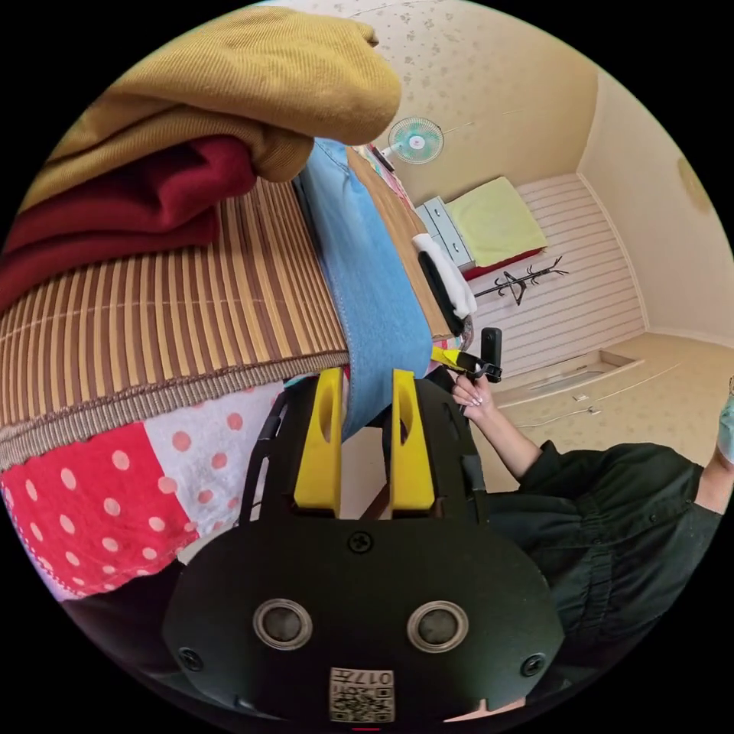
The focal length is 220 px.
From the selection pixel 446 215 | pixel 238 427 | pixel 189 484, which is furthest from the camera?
pixel 446 215

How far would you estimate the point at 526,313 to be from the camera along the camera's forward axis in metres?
2.39

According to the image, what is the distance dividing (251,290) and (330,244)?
145 millimetres

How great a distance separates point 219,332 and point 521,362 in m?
3.37

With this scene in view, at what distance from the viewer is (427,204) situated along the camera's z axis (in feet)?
6.90

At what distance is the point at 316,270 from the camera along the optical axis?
234 millimetres

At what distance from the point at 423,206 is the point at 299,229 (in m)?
2.77

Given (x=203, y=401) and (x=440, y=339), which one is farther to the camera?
(x=440, y=339)

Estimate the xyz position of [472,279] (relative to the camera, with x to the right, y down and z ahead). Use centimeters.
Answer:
(140.1, -131.9, 264.1)

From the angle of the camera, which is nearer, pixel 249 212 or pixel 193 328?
pixel 193 328

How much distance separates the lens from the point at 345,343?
0.24 m

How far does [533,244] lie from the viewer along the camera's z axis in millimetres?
1818

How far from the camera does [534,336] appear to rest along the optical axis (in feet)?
7.98

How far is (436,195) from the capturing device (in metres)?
2.04

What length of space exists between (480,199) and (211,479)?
3.18 metres

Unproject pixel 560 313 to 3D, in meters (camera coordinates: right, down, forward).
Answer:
(2.497, -0.805, 2.137)

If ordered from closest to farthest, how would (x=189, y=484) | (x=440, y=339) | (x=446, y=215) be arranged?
(x=189, y=484), (x=440, y=339), (x=446, y=215)

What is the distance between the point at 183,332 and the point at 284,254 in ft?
0.45

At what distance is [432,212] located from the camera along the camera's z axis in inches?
83.57

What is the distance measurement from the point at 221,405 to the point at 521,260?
3.27 m

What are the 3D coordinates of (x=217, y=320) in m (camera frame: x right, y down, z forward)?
(-0.107, -0.038, 0.126)

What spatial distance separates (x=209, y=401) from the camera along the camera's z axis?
4.35 inches

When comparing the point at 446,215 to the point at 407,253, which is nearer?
the point at 407,253
